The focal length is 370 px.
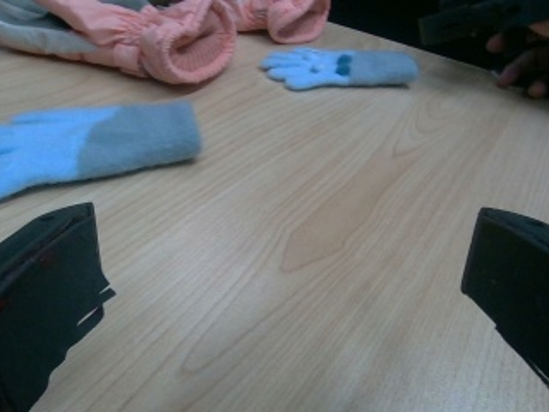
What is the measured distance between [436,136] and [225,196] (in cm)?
16.9

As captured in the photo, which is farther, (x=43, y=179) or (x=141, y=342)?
(x=43, y=179)

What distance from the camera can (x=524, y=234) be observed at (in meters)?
0.079

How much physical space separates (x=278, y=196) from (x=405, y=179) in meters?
0.082

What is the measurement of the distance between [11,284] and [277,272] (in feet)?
0.368

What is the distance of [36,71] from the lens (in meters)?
0.274

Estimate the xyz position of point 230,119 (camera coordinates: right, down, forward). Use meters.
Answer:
(-0.030, -0.060, 0.255)

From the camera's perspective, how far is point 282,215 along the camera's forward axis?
0.618ft

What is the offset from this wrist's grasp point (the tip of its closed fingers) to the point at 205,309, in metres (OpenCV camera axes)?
(-0.028, 0.032, 0.027)

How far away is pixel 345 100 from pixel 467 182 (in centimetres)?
11.5

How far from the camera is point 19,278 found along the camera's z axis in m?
0.060

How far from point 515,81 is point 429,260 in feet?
0.942

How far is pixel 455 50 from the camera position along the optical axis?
42.9cm

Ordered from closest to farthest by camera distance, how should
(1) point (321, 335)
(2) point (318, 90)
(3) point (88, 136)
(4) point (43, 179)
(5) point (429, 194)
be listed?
1. (1) point (321, 335)
2. (4) point (43, 179)
3. (3) point (88, 136)
4. (5) point (429, 194)
5. (2) point (318, 90)

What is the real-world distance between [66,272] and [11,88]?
24.7 centimetres

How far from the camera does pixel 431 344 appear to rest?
0.475 feet

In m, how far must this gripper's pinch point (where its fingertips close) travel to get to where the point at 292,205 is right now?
0.082

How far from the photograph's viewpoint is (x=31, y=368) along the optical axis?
6.3cm

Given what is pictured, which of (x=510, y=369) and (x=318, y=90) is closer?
(x=510, y=369)

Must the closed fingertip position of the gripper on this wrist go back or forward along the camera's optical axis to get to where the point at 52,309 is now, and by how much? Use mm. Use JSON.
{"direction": "back", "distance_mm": 45}

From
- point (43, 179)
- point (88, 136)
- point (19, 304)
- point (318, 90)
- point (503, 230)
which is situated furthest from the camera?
point (318, 90)

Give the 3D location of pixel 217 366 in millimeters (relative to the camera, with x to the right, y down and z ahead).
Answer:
(-20, 55, 125)

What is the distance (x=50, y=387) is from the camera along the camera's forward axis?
11.1 centimetres

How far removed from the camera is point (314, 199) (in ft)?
0.658

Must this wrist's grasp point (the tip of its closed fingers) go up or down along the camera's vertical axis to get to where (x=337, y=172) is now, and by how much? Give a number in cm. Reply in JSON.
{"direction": "up", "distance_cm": 2.7}

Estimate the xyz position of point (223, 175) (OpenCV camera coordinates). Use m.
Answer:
(-0.028, -0.017, 0.206)
